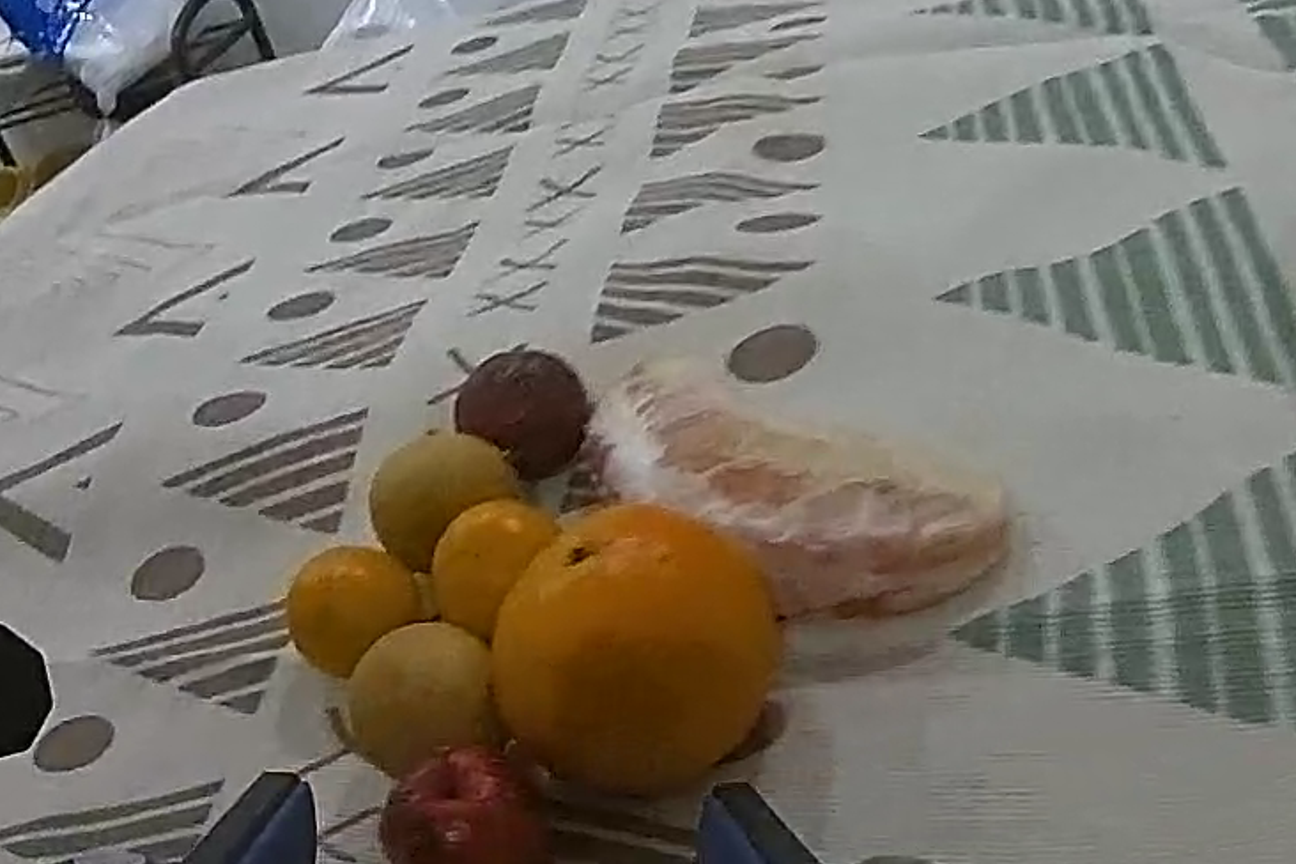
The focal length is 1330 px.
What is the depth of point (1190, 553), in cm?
18.6
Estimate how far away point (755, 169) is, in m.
0.326
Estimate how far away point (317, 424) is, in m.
0.294
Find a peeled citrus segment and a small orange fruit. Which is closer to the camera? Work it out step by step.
Peeled citrus segment: pixel (852, 523), depth ≈ 19.7 cm
Small orange fruit: pixel (636, 643), depth ≈ 17.5 cm
Comparison: 17.5 < 19.7
Closer: small orange fruit
